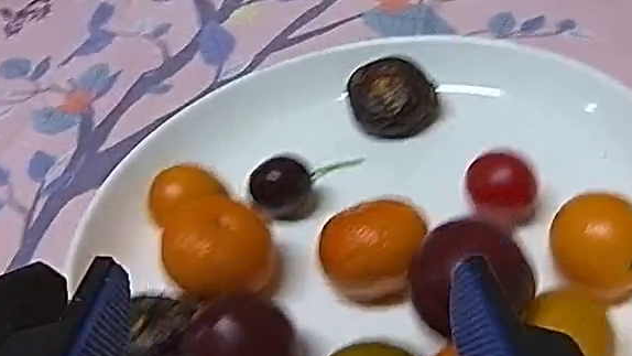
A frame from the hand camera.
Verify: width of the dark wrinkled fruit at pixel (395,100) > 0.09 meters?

No.

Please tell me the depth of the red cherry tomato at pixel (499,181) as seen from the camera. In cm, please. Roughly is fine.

Estimated at 25 centimeters.

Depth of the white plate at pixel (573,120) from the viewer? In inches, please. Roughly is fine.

Somewhere near 12 inches.

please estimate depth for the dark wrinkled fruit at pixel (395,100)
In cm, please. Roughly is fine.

The depth is 33 centimeters.

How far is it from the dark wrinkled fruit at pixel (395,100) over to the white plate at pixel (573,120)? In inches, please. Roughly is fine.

It comes to 3 inches.

